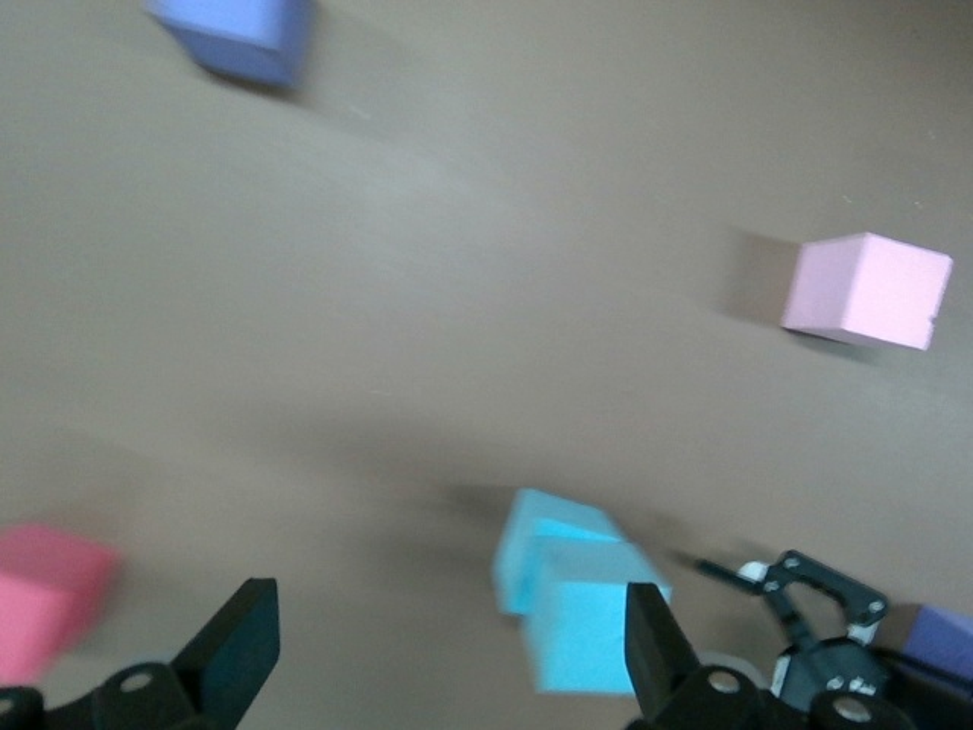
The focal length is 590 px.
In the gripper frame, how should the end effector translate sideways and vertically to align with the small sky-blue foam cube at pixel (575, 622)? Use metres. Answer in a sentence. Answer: Move the gripper 0.053 metres to the right and 0.076 metres down.
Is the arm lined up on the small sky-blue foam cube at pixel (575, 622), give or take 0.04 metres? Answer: No
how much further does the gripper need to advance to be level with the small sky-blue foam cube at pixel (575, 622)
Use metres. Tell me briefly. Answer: Approx. 0.127 metres.
